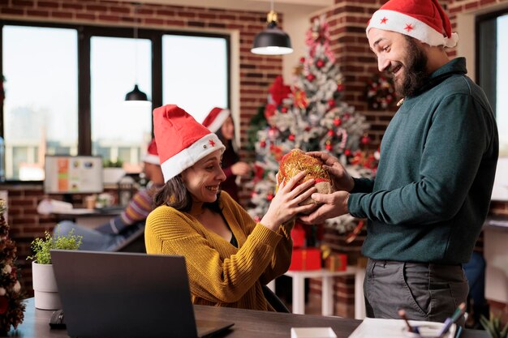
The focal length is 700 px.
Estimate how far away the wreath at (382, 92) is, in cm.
586.3
